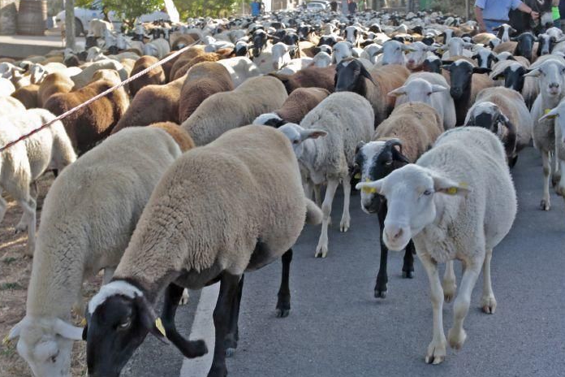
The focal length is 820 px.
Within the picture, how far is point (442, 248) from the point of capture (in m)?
4.92

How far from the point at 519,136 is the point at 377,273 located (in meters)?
2.54

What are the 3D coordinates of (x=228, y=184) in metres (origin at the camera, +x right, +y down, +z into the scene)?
(-0.31, -0.02, 4.63)

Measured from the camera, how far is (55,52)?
20.6m

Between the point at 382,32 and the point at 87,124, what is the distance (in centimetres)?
1367

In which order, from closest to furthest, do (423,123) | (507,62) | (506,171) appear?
(506,171) < (423,123) < (507,62)

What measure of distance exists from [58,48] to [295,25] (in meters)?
8.30

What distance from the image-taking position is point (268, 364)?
16.3 ft

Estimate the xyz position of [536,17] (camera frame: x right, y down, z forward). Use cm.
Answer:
(445, -300, 1441)

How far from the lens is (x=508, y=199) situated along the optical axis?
5.40m

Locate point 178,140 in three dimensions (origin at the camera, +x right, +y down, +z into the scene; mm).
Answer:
(-827, -383, 6453)

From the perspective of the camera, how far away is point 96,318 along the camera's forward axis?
3736 millimetres

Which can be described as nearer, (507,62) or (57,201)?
(57,201)

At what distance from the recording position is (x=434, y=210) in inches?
184

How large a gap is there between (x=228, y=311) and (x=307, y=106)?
4.31 m

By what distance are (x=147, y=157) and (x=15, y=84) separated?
9293 mm

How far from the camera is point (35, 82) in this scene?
45.8 feet

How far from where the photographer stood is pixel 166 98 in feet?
31.8

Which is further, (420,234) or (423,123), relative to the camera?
(423,123)

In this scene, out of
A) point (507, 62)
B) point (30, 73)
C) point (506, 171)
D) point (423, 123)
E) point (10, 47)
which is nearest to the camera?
point (506, 171)

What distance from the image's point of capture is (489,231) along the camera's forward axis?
5.23 meters

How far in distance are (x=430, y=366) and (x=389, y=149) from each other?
169 cm

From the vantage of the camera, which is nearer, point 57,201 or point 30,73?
point 57,201
